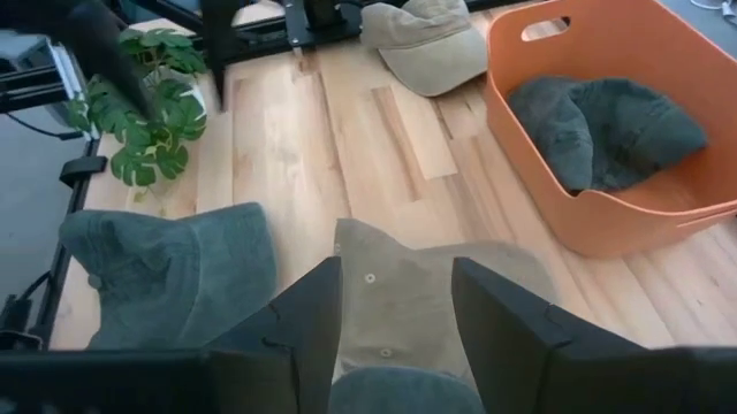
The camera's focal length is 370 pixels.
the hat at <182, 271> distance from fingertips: 30.6 centimetres
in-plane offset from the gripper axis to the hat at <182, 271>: left by 18.4 centimetres / down by 12.2 centimetres
